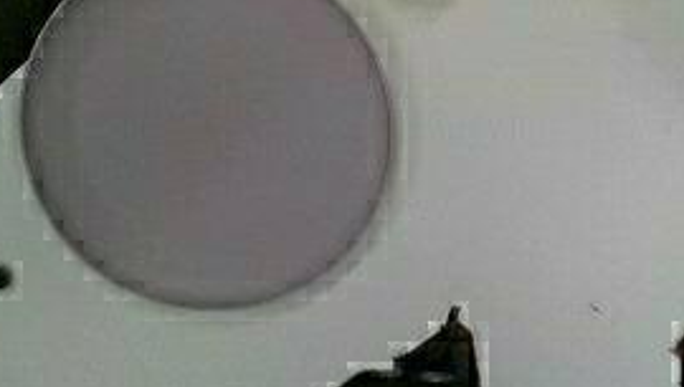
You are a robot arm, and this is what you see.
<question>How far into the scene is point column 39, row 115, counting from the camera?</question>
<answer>It's about 53.7 cm away.</answer>
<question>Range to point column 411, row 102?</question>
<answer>53.9 cm, roughly.</answer>
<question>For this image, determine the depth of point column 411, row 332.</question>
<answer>The depth is 52.9 cm.</answer>
